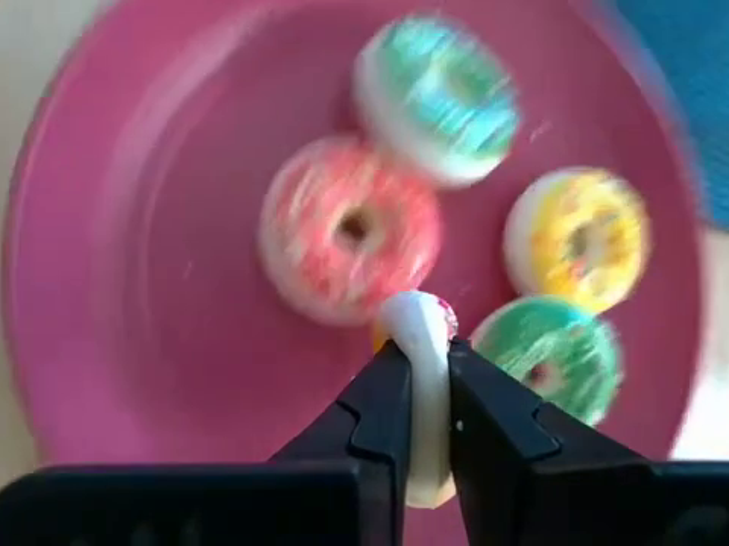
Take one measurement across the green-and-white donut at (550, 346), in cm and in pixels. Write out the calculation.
Physical size ≈ 4.3 cm
Edge pixels: (494, 312), (618, 386)
Apparent size = √((618 − 494)² + (386 − 312)²) = 144 px
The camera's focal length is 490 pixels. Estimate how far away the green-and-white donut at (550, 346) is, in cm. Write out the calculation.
Distance = focal length × physical size / apparent size = 490 × 4.3 / 144 = 14.6 cm
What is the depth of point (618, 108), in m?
0.17
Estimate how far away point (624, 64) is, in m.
0.17
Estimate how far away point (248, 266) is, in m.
0.14
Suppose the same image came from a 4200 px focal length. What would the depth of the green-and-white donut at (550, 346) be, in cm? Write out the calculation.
Distance = focal length × physical size / apparent size = 4200 × 4.3 / 144 = 125.4 cm
